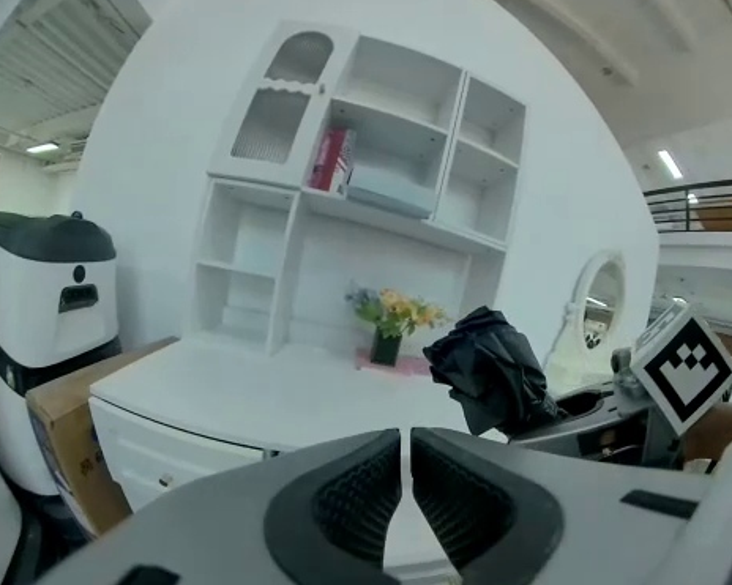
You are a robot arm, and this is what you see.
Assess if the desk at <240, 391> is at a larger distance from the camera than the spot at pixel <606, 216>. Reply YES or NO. NO.
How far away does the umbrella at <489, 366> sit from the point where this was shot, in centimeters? 19 cm.
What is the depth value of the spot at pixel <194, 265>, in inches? 26 in.
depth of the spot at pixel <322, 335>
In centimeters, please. 92 cm.
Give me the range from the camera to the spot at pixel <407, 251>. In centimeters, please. 95 cm.
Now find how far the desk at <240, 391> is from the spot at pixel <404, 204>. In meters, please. 0.62 m.
